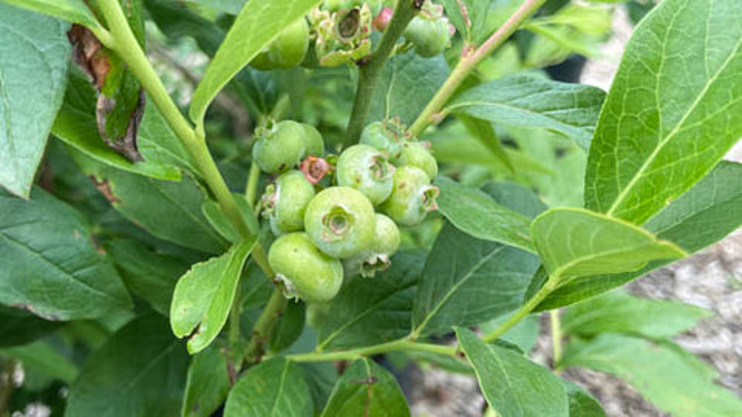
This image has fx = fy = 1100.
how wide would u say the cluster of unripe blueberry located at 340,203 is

2.9cm

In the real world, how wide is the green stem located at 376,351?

0.2cm

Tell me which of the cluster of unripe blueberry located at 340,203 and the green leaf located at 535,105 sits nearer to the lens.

The cluster of unripe blueberry

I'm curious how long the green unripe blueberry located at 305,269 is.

1.3cm

